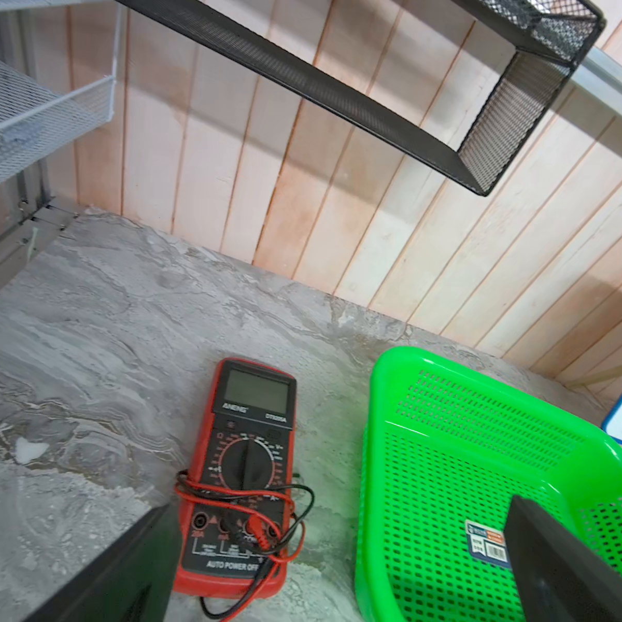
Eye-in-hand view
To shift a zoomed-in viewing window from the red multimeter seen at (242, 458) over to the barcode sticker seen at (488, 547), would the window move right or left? right
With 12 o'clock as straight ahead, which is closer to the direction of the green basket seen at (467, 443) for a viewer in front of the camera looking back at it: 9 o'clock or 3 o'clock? 9 o'clock
